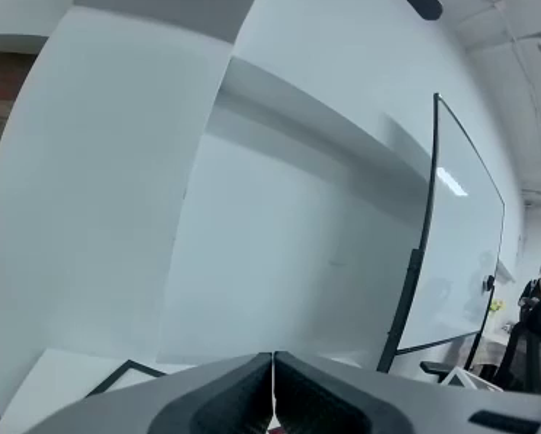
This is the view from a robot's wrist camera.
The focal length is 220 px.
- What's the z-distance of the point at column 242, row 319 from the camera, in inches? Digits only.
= 25.5
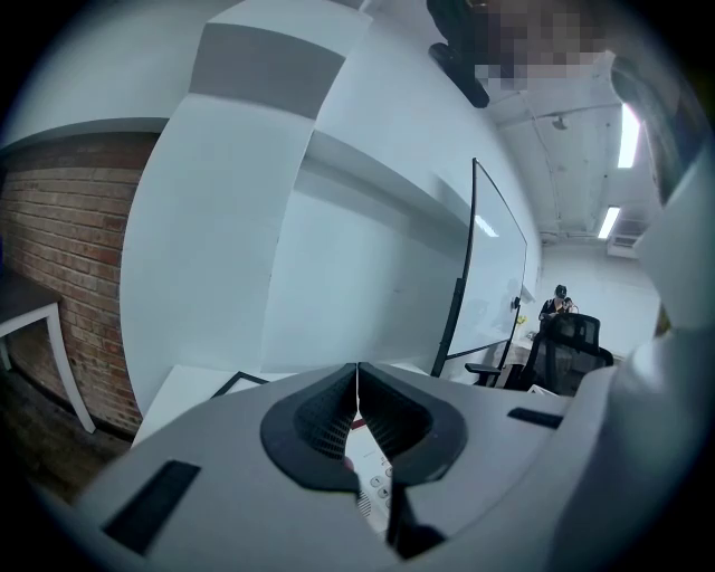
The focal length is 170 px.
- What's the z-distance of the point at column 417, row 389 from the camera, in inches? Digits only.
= 2.6
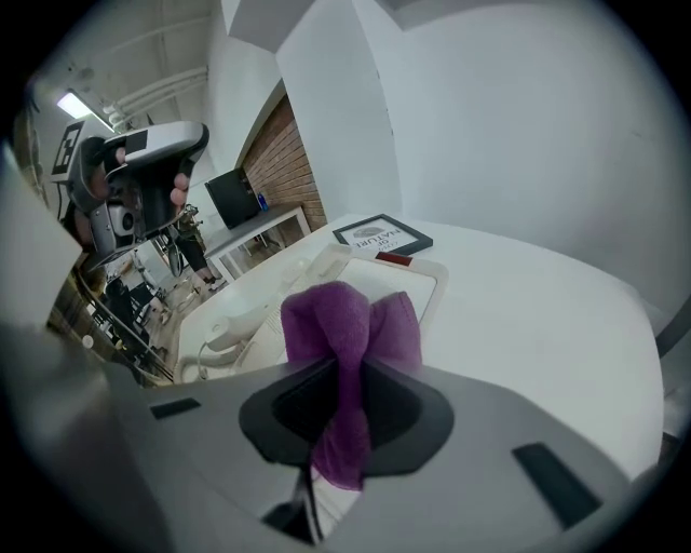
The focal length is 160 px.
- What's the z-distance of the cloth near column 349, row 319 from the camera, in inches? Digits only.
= 4.1
